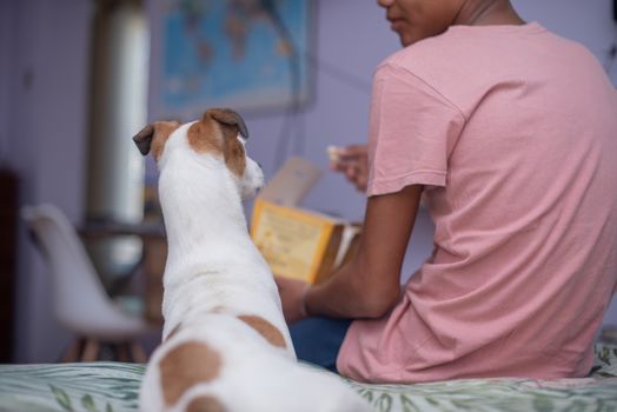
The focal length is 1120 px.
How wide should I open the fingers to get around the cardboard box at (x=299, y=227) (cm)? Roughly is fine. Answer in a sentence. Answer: The span of the cardboard box at (x=299, y=227) from edge to edge is 20 centimetres.
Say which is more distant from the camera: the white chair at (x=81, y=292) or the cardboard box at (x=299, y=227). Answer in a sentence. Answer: Of the white chair at (x=81, y=292) and the cardboard box at (x=299, y=227), the one farther from the camera is the white chair.
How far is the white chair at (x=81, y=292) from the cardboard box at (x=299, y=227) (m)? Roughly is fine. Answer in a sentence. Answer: The 3D distance between the white chair at (x=81, y=292) and the cardboard box at (x=299, y=227) comes to 1.65 metres.
